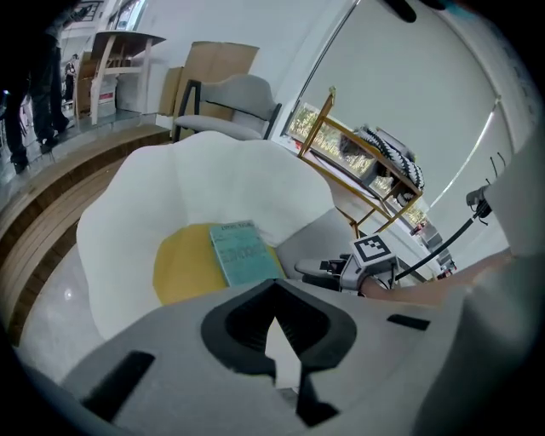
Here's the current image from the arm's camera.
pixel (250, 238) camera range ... 16.9 inches
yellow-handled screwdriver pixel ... yellow-handled screwdriver not visible
